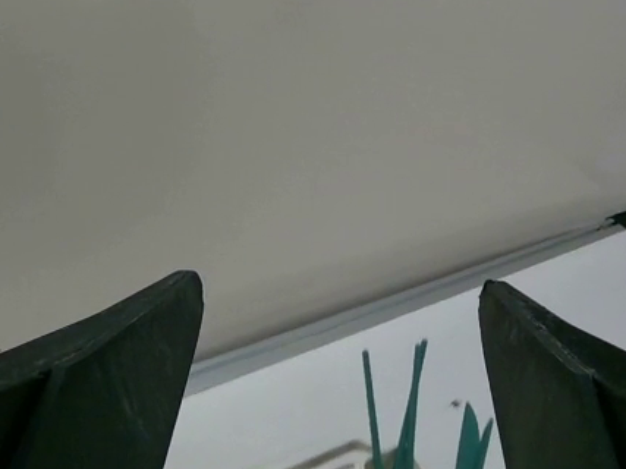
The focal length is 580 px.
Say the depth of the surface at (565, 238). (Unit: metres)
It's about 0.928 metres away.
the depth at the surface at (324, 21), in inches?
19.9 inches, roughly.
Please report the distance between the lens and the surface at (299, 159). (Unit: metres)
I'd estimate 0.590 metres.
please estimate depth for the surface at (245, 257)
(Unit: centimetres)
Looks like 64.4 centimetres.
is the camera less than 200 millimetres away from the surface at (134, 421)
yes
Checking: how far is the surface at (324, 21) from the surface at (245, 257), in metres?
approx 0.268 metres
